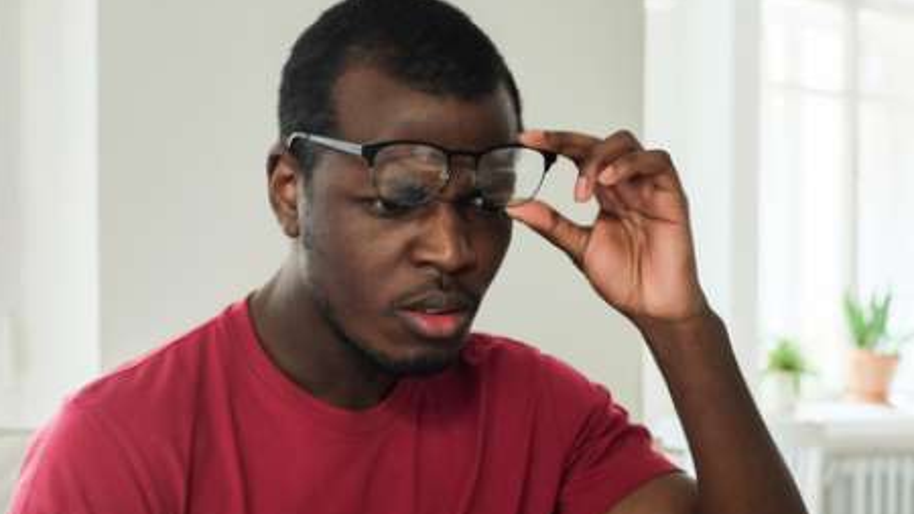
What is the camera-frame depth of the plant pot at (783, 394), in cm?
525.8
